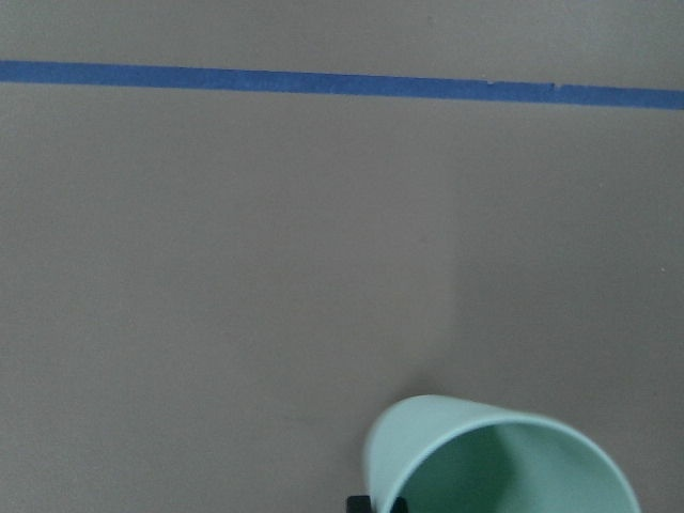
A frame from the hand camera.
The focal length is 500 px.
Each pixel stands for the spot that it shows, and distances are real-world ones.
As the crow flies, pixel [63, 118] to pixel [134, 487] is 16.7 centimeters.
The range from the camera to pixel [284, 77] is 22.7 centimeters.
Pixel [134, 487] is at a depth of 21.8 centimeters.
Straight-line distance, pixel [284, 77] to pixel [236, 412]: 15.3 centimeters.
